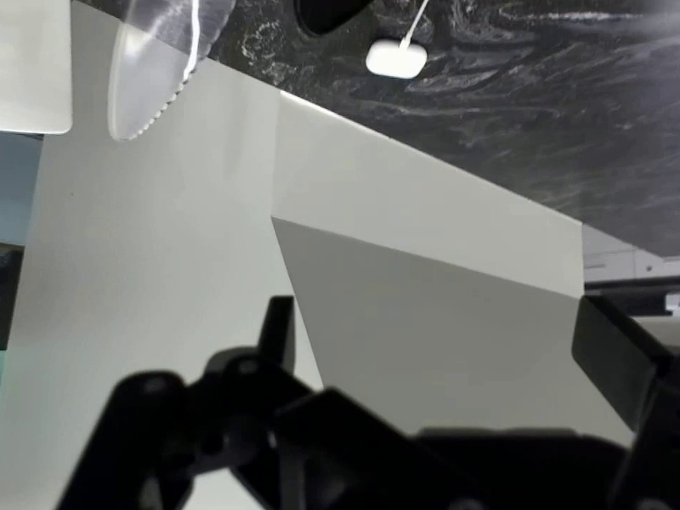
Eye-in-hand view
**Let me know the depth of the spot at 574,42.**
0.528 m

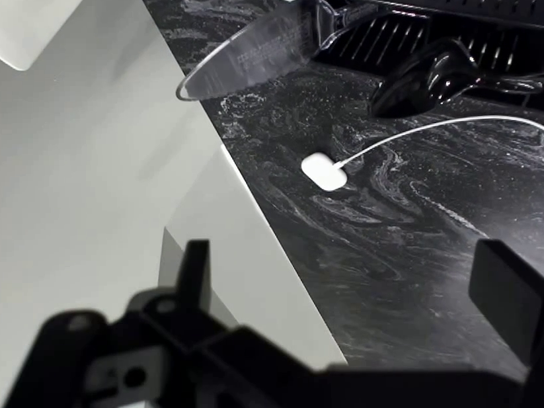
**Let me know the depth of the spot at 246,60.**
0.347 m

